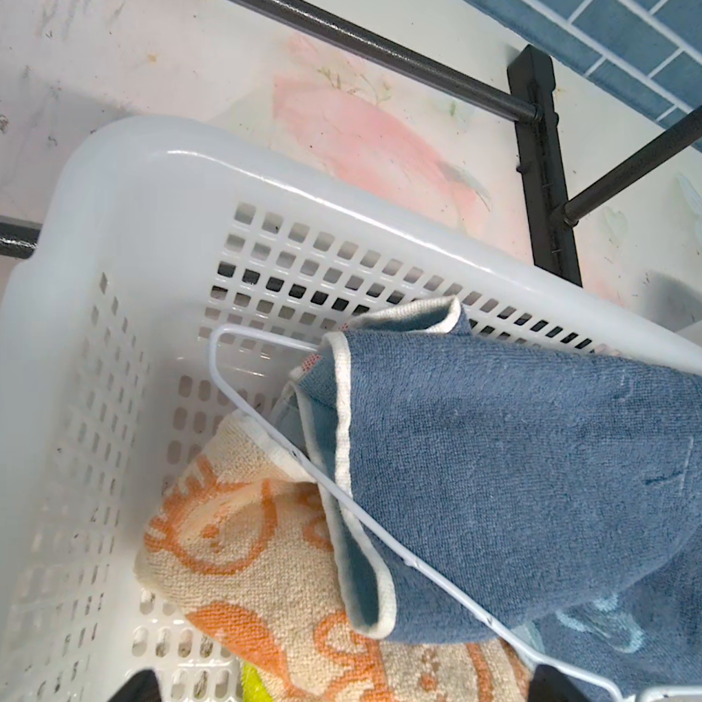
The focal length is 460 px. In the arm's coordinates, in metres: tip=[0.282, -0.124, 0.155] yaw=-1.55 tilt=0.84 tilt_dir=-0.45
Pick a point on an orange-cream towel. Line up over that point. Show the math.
Orange-cream towel: pixel (256, 584)
Where the gripper would land: (251, 624)
Offset right in the picture ≈ 0.001 m
Offset up in the picture ≈ 0.011 m
Picture right, in the arm's axes = (cos(yaw), sin(yaw)) = (cos(-1.55), sin(-1.55)) = (0.021, -1.000)
Picture up, in the arm's axes = (-sin(yaw), cos(yaw)) = (1.000, 0.021)
Move = offset right × picture right + offset up × picture up = 0.001 × (0.021, -1.000) + 0.011 × (1.000, 0.021) = (0.011, -0.001) m
Goal = tip + move = (0.282, -0.124) + (0.011, -0.001) = (0.293, -0.125) m
Distance to move = √(0.011² + (-0.001)²) = 0.011 m
Already lined up (within 0.02 m)? 0.011 < 0.02, so yes
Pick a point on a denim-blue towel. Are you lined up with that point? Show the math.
Denim-blue towel: pixel (557, 469)
Where the gripper would land: (251, 624)
Offset right in the picture ≈ 0.128 m
Offset up in the picture ≈ 0.052 m
Picture right, in the arm's axes = (cos(yaw), sin(yaw)) = (cos(-1.55), sin(-1.55)) = (0.021, -1.000)
Picture up, in the arm's axes = (-sin(yaw), cos(yaw)) = (1.000, 0.021)
Move = offset right × picture right + offset up × picture up = 0.128 × (0.021, -1.000) + 0.052 × (1.000, 0.021) = (0.055, -0.127) m
Goal = tip + move = (0.282, -0.124) + (0.055, -0.127) = (0.337, -0.251) m
Distance to move = √(0.055² + (-0.127)²) = 0.138 m
Lined up (within 0.02 m)? 0.138 ≥ 0.02, so no
